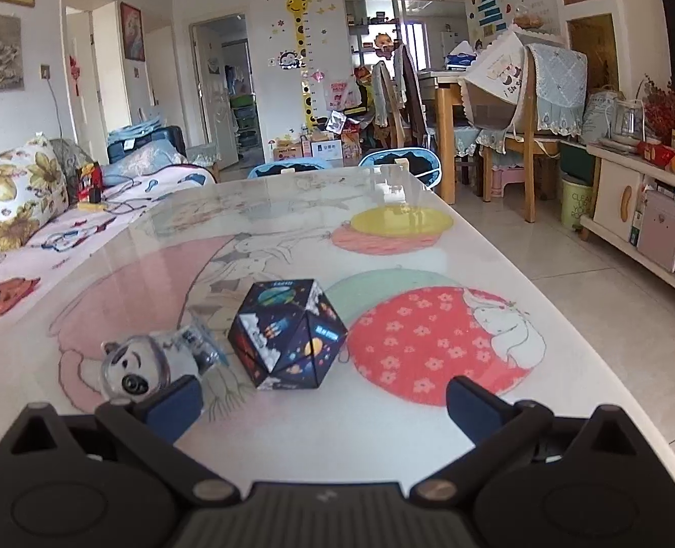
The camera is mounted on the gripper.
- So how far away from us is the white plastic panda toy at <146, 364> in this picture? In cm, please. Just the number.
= 16.9
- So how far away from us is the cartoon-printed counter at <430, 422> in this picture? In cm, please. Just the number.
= 17.2
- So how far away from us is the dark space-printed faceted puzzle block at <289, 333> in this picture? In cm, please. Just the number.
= 18.2
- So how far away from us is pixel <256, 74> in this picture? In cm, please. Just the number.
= 331.7
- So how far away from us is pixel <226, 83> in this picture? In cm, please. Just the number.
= 411.0
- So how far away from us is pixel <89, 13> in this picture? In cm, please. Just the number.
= 180.4
